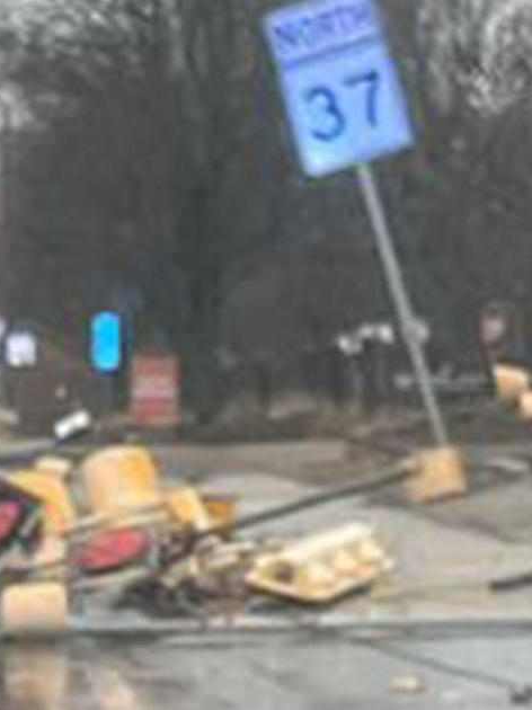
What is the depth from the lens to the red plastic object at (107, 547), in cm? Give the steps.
Edge pixels: (73, 558), (151, 540)
Actual size across the line of sight ~ 42.2 cm
Size in the image = sqrt((151 - 73)**2 + (558 - 540)**2) = 80 px
Focal length ~ 2740 px
Distance = focal length * actual size / size in the image = 2740 * 42.2 / 80 = 1445.4 cm
